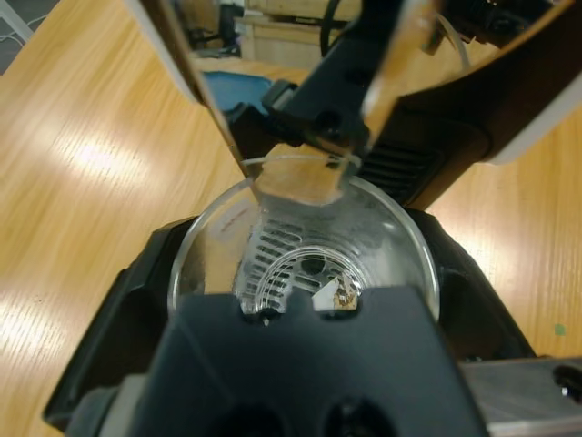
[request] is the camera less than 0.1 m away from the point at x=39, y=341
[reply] no
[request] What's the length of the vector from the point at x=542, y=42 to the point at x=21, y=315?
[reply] about 0.297 m
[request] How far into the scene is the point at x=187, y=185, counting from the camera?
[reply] about 0.212 m
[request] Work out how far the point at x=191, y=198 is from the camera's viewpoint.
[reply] about 0.209 m
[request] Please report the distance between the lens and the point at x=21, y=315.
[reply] about 0.190 m
